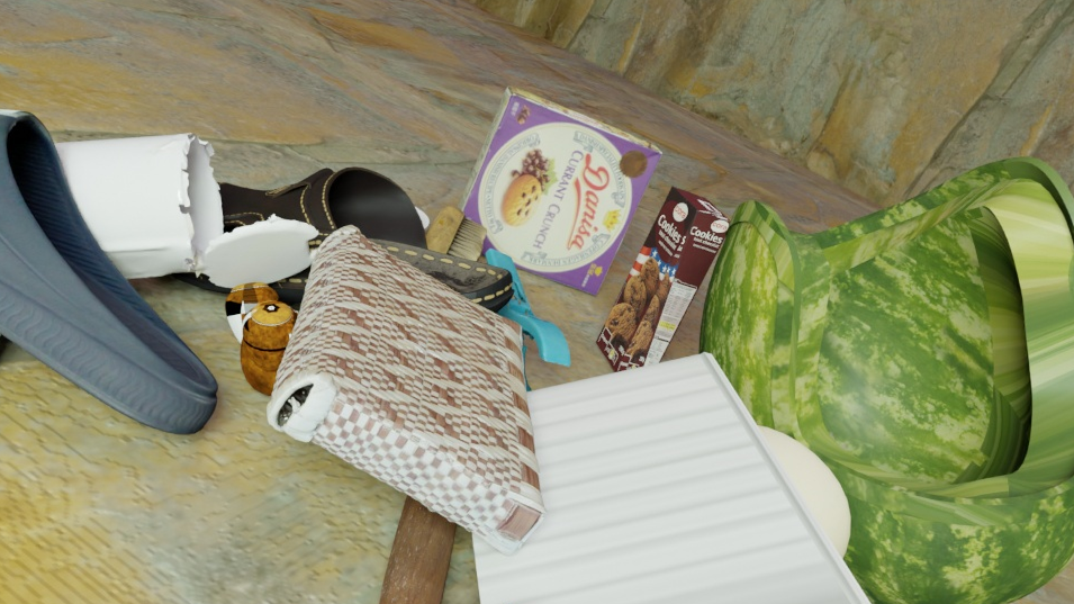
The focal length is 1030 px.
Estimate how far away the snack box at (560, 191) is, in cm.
91.7
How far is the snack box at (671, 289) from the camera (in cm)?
79.5
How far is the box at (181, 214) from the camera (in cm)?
56.3
